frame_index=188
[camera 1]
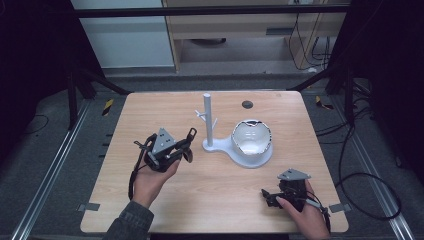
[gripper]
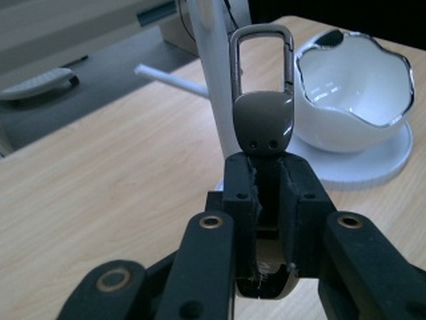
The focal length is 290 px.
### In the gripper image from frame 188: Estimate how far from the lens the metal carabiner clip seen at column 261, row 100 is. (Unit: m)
About 0.100 metres

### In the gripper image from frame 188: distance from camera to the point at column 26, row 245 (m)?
About 0.318 metres

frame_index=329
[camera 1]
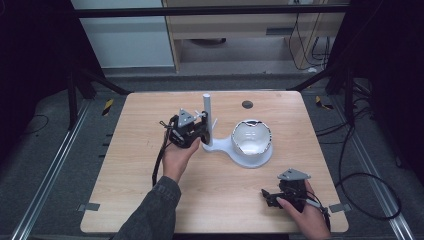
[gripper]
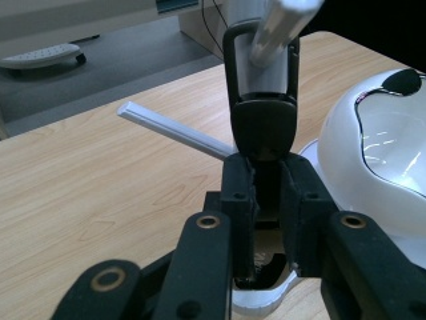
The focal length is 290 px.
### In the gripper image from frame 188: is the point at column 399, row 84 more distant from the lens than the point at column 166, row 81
Yep

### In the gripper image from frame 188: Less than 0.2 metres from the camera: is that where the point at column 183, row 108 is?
Nope

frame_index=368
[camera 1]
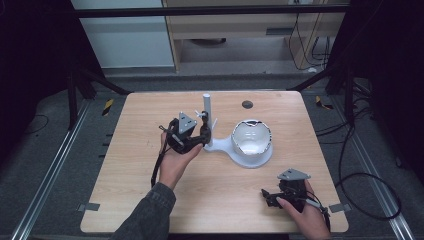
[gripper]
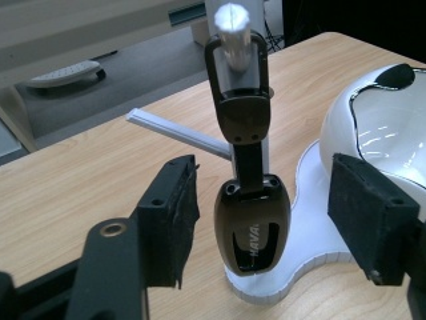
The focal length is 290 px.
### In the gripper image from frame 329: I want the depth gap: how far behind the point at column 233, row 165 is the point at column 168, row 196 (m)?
About 0.193 metres

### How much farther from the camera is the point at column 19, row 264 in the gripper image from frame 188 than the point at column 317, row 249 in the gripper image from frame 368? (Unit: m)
0.072 metres

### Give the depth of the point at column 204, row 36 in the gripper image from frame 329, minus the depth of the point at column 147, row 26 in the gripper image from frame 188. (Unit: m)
0.339 metres

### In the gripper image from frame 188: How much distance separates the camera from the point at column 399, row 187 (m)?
About 0.285 metres

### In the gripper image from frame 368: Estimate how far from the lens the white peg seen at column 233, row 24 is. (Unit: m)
About 0.058 metres

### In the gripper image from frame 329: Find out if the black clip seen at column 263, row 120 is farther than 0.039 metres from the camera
Yep

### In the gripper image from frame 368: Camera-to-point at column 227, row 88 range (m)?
About 0.104 metres

